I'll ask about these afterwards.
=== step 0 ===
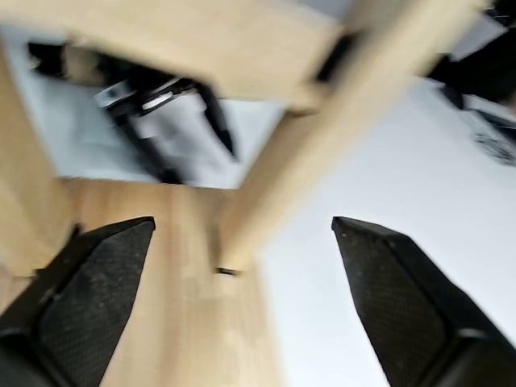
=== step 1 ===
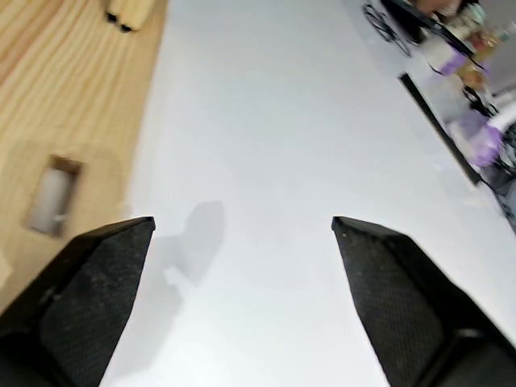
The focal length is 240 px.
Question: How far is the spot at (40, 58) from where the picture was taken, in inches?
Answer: 5.0

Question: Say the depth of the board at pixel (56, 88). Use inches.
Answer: 5.1

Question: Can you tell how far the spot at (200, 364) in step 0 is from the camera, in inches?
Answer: 5.2

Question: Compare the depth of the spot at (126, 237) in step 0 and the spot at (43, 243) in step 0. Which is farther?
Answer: spot at (43, 243) in step 0

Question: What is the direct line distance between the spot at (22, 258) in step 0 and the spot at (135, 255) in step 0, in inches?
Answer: 3.5

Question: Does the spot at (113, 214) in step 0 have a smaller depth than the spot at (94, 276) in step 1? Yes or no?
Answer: No

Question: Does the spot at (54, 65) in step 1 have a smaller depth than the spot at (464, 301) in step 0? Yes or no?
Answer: No

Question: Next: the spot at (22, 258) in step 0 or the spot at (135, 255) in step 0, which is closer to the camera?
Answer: spot at (135, 255) in step 0

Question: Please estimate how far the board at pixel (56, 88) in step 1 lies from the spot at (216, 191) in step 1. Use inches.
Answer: 4.0

